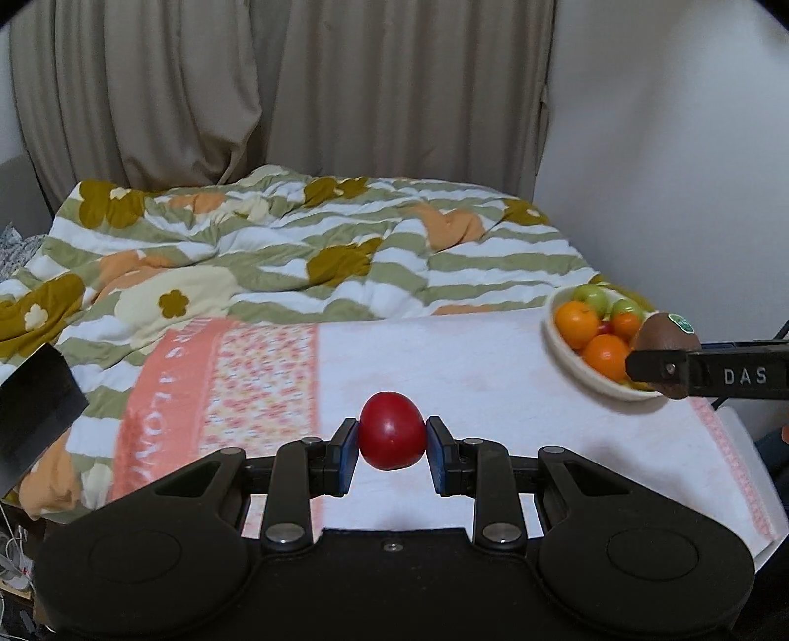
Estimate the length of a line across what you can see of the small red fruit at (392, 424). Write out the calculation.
True span ≈ 3.2 cm
Opposite edges: (392, 392), (392, 470)
Apparent span = 470 - 392 = 78 px
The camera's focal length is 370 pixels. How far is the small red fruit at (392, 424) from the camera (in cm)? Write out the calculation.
Depth = focal length * true span / apparent span = 370 * 3.2 / 78 = 15.2 cm
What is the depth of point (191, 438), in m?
0.291
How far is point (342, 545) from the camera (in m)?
0.060
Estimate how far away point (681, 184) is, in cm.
68.1
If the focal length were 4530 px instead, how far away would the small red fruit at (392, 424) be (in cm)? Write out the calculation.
Depth = focal length * true span / apparent span = 4530 * 3.2 / 78 = 185.8 cm
